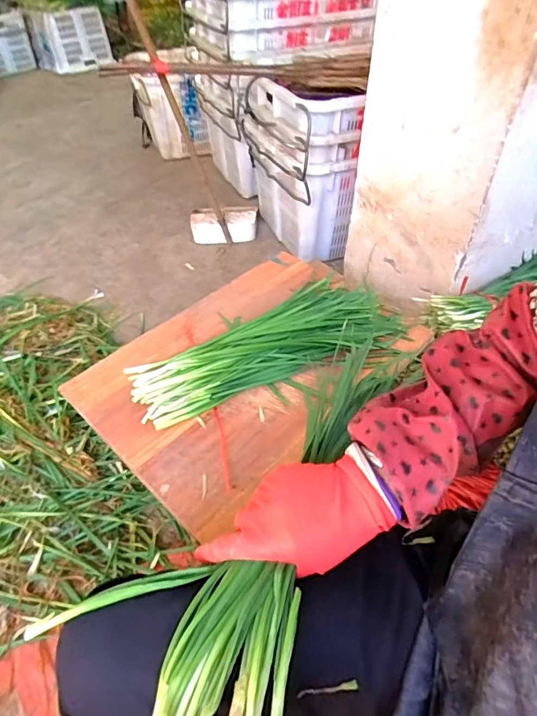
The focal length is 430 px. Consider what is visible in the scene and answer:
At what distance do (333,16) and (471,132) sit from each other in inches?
29.98

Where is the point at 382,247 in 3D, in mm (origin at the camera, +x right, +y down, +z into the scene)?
(290, -281, 1102)

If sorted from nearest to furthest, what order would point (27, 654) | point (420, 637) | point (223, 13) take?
point (420, 637) < point (27, 654) < point (223, 13)

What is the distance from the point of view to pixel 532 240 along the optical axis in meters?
0.99

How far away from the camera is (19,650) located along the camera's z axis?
0.67 m

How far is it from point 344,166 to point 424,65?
14.43 inches

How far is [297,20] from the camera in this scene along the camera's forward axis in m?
1.24

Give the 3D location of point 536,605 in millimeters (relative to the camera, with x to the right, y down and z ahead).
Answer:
(138, 127, 223)

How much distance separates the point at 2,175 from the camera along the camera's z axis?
170.8 cm

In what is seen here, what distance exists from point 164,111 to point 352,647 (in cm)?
176.1

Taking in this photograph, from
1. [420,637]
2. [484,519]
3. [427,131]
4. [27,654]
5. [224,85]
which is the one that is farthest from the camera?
[224,85]

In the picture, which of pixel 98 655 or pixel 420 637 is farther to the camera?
pixel 420 637

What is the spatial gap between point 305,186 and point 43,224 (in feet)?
3.16

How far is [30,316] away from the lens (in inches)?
44.94

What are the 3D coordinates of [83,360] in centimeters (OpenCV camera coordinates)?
(-45.1, 0.7, 106.1)

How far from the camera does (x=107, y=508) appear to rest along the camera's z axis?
824mm

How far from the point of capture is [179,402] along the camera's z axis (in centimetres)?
65.5

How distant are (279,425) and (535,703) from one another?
462 millimetres

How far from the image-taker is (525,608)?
22.8 centimetres

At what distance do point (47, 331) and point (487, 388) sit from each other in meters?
1.02

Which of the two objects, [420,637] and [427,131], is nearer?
[420,637]

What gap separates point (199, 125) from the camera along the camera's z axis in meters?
1.70

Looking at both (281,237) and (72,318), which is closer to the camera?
(72,318)
